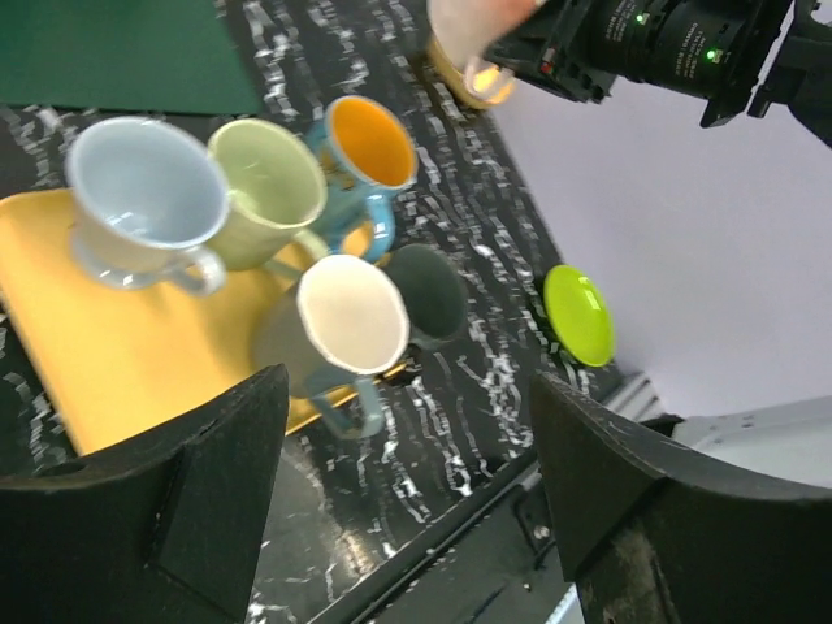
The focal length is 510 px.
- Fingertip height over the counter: 26.0 cm.
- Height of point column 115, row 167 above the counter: 8.0 cm.
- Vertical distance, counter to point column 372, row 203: 10.4 cm.
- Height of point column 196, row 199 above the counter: 8.0 cm.
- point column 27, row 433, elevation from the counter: 0.0 cm.
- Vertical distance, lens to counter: 37.2 cm.
